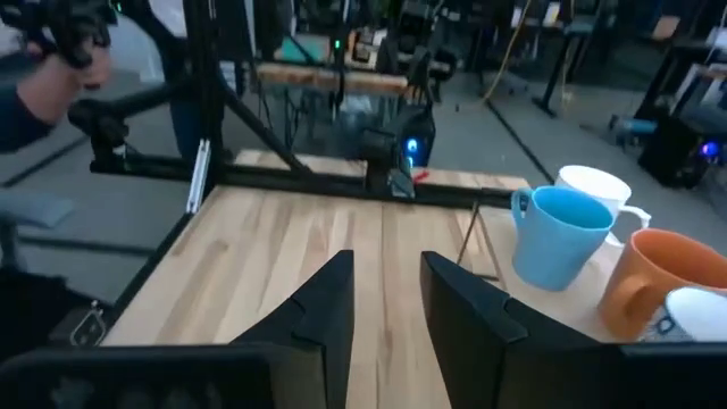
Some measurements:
camera to point (353, 370) distance pls
Report lengths in m.
about 0.48 meters
In terms of depth, which comes first from the camera: point (612, 202) or point (524, 166)?
point (612, 202)
Please give distance of point (553, 57) from point (612, 202). Report lengths in m.
about 4.96 meters
I want to know how far point (353, 370) is from point (562, 26). Report lengths in m.
about 4.36 meters
Say whether point (553, 57) sits closer to the lens than point (562, 26) does. (yes/no)
no
Say the depth of point (138, 67). Report lengths in m.
about 3.71 meters
From where this photo was taken, how far away is point (565, 42)? Report lengths in m.
about 4.07 meters
